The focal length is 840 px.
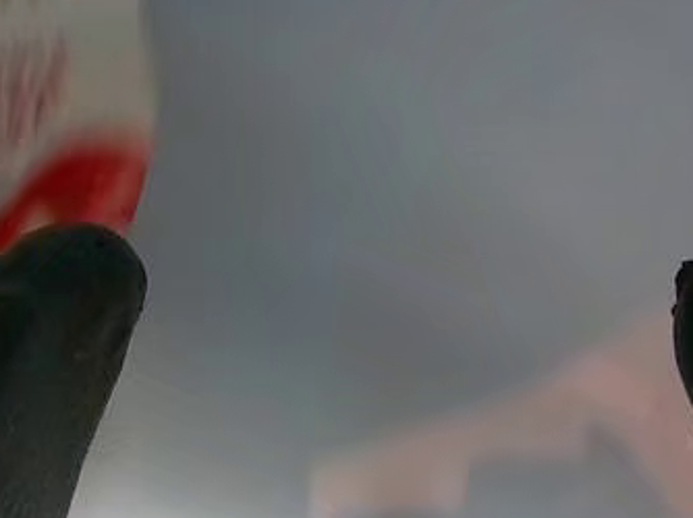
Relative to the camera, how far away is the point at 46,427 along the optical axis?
75 millimetres

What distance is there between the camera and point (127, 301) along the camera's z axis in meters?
0.10

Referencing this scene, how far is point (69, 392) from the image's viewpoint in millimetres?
80

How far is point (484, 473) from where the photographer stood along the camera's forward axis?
0.665 feet

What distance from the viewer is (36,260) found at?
8.2 centimetres

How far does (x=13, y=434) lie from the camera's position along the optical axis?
68 millimetres

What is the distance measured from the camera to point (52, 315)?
0.248 feet
